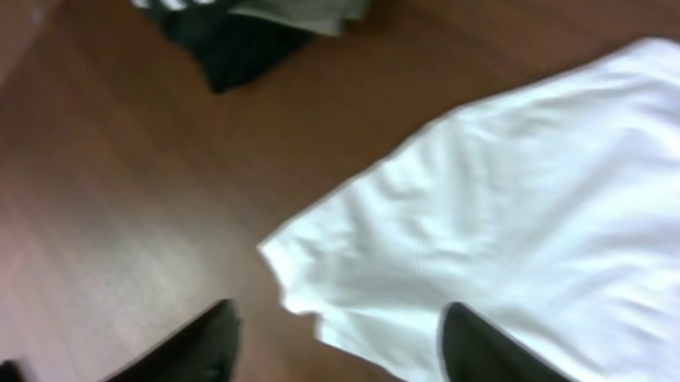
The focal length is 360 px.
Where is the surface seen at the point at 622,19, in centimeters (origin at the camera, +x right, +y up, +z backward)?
(22.0, 13.4, -27.2)

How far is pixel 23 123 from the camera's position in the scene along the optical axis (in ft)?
1.62

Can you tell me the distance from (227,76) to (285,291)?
0.22 metres

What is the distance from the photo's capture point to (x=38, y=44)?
523mm

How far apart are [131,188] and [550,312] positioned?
1.397 feet

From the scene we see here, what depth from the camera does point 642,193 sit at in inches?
9.54

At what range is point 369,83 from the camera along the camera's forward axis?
332 mm

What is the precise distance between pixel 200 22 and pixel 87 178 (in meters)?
0.24

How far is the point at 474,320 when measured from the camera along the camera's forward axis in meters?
0.08

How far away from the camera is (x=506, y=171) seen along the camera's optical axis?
0.27m

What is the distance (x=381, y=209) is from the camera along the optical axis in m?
0.30

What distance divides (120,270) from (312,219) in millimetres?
232

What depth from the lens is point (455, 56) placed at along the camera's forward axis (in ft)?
1.02

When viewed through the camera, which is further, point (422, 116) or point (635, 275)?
point (422, 116)

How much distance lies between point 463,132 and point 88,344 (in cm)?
43.6

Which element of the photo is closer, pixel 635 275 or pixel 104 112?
pixel 635 275

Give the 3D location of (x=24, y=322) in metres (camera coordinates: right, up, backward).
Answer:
(-0.371, -0.155, -0.414)

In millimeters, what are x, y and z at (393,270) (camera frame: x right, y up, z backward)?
(43, -64, -286)

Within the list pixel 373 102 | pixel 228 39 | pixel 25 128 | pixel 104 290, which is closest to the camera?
pixel 373 102

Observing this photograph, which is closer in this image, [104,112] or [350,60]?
[350,60]

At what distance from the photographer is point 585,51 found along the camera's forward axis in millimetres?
276

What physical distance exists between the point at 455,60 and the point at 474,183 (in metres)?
0.11

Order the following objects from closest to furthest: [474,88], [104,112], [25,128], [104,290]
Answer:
[474,88] → [104,290] → [104,112] → [25,128]
